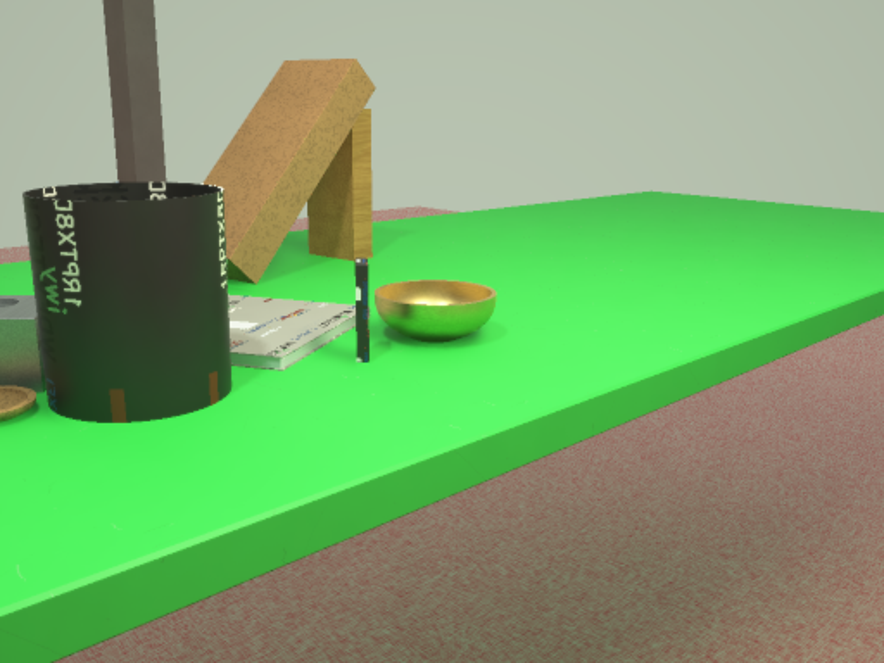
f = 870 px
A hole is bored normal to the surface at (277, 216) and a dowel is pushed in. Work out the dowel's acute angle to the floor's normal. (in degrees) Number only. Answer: 90
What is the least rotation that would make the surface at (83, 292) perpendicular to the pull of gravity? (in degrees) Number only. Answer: 89
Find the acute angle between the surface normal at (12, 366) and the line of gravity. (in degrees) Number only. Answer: 90
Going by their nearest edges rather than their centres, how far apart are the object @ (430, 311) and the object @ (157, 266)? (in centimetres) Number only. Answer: 12.7
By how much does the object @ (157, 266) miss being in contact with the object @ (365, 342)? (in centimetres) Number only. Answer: 8.8
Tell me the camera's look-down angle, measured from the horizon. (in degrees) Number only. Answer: 15
